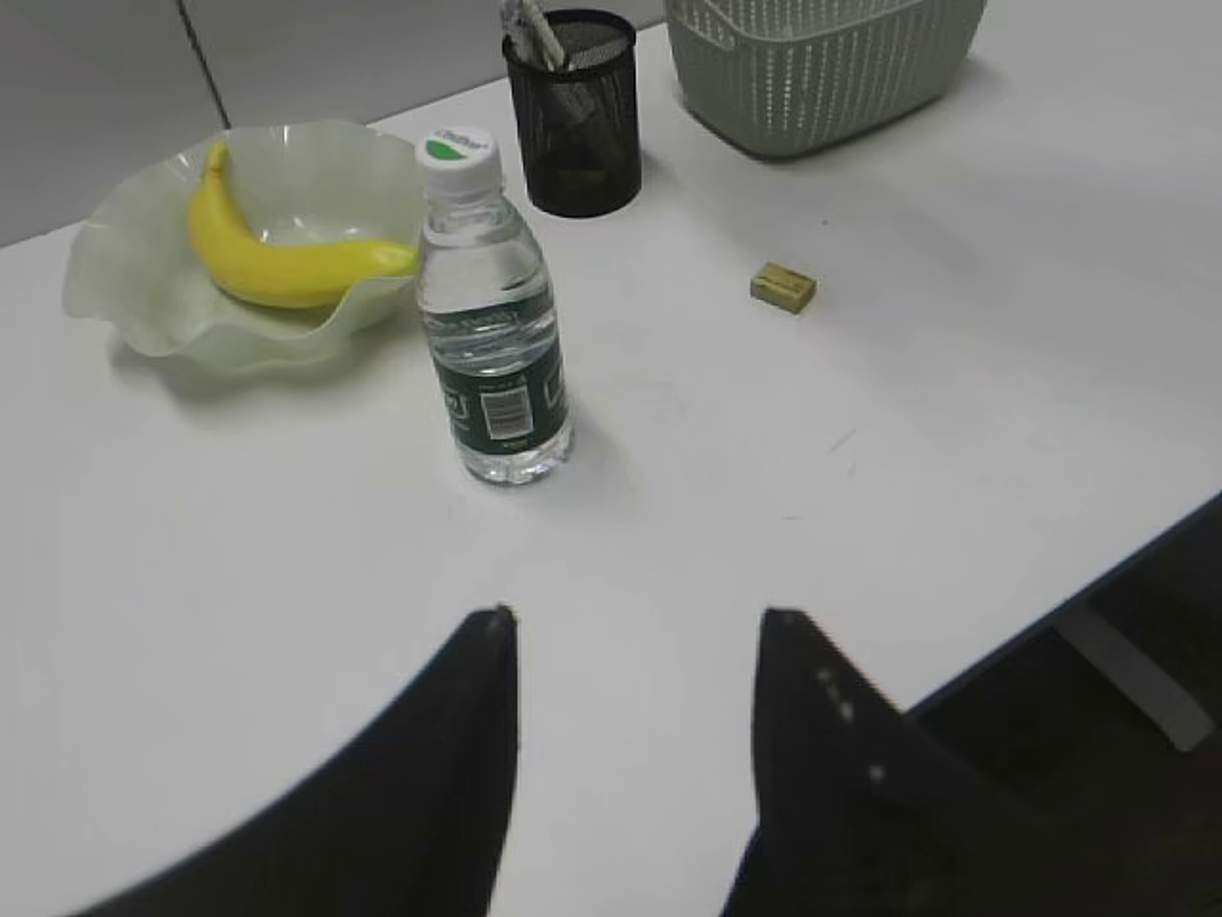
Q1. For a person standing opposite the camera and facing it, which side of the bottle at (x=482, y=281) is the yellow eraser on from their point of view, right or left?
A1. Left.

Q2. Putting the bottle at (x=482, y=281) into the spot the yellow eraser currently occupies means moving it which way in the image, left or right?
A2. Right.

